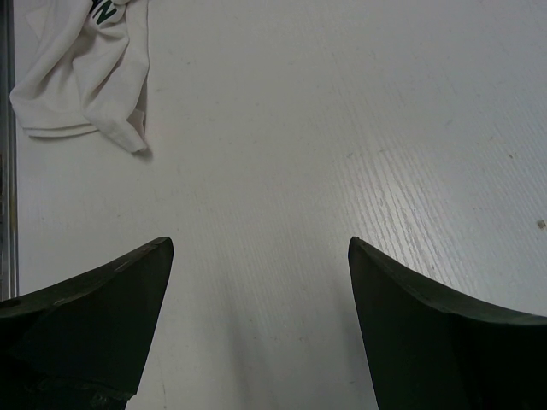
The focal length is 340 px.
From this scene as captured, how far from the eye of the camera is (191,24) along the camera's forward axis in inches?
14.98

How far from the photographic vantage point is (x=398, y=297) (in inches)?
3.65

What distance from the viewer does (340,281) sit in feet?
0.88

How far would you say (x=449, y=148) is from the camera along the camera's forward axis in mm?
269

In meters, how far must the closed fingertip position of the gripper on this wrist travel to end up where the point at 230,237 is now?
0.16

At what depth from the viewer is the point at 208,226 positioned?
1.021 feet

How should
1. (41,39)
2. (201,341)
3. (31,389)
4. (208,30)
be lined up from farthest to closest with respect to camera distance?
(41,39) > (208,30) > (201,341) > (31,389)

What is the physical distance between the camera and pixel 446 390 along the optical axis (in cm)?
7.0

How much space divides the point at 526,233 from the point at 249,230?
21.3 centimetres

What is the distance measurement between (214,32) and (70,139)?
20.8 cm

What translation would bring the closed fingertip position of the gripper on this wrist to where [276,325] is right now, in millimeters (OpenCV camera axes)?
(9, 77, 123)

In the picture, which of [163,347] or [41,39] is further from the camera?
[41,39]

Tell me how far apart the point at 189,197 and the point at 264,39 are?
18.2 centimetres

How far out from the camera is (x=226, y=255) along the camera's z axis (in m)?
0.30

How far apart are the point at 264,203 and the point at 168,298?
12.3 cm

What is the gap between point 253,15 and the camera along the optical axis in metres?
0.36

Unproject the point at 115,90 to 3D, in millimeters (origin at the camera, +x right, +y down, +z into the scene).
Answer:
(-169, -129, 356)

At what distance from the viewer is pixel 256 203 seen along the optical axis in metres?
0.30

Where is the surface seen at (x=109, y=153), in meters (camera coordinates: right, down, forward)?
(-0.180, -0.063, 0.366)

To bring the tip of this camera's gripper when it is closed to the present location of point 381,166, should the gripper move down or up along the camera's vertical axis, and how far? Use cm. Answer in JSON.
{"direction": "up", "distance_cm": 5.4}

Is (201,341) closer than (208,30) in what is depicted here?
Yes

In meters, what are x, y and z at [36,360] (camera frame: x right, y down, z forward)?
(-0.047, 0.030, 0.065)

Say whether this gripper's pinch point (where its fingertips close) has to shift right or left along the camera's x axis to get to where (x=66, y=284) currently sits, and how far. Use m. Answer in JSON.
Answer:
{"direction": "left", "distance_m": 0.051}

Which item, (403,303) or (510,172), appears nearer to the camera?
(403,303)

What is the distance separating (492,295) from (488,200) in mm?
71

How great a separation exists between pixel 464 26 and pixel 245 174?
234 mm

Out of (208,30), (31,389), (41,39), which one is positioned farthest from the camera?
(41,39)
